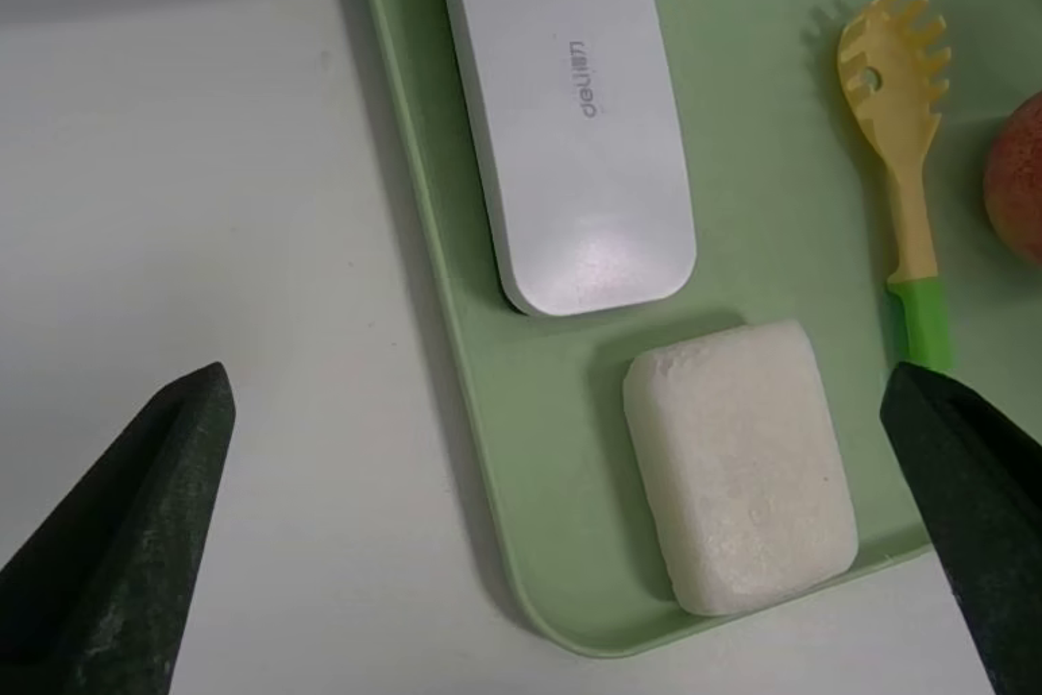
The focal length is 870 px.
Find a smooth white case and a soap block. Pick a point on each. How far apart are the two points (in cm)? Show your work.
Smooth white case: pixel (551, 6), depth ≈ 25.3 cm
Soap block: pixel (737, 451), depth ≈ 26.8 cm
Offset across the image ≈ 14.3 cm
Depth offset = 26.8 - 25.3 = 1.5 cm
Straight-line distance = √(offset across the image² + depth offset²) = √(14.3² + 1.5²) = 14.4 cm
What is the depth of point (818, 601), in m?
0.307
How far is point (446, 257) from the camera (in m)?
0.276
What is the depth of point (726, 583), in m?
0.266
